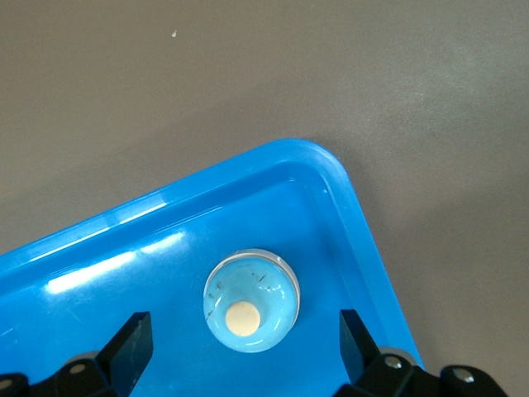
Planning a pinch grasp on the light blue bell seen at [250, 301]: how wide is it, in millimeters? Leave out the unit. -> 60
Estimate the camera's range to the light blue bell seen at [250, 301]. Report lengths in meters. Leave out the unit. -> 0.184
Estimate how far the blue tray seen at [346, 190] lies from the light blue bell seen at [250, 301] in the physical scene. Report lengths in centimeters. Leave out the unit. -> 8.4
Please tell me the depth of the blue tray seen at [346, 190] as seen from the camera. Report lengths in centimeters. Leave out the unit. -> 18.4
